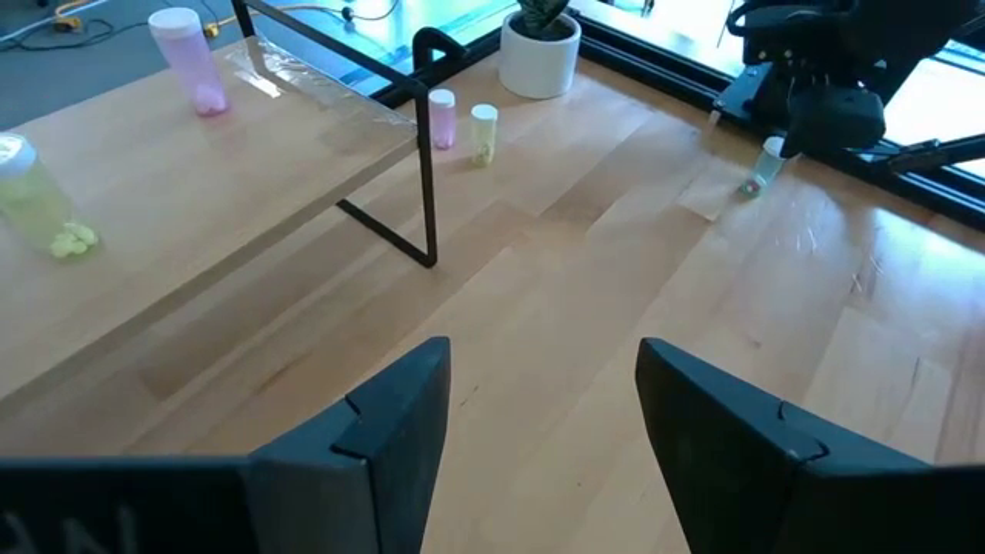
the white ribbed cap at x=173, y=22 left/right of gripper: left
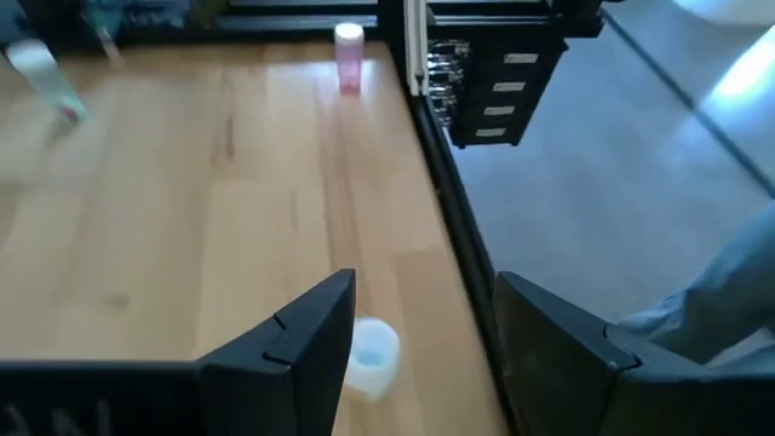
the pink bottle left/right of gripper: left
